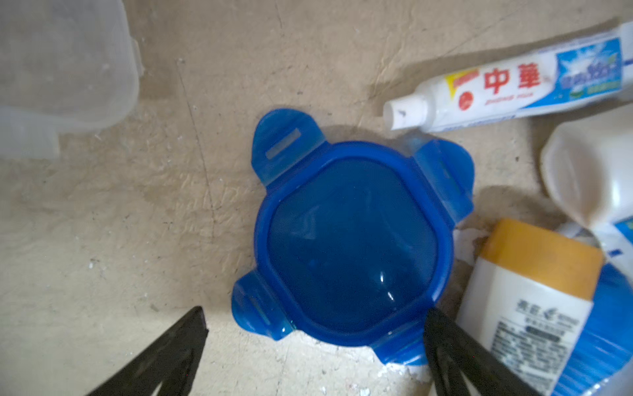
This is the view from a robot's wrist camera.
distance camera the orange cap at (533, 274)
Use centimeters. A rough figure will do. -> around 8cm
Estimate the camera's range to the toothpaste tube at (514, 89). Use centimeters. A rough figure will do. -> around 8cm
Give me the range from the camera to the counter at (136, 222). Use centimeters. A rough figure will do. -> around 11cm
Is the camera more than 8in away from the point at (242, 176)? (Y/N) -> N
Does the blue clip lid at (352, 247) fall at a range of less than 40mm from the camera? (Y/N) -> N
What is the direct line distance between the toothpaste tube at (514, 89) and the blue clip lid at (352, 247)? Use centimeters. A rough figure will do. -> around 8cm
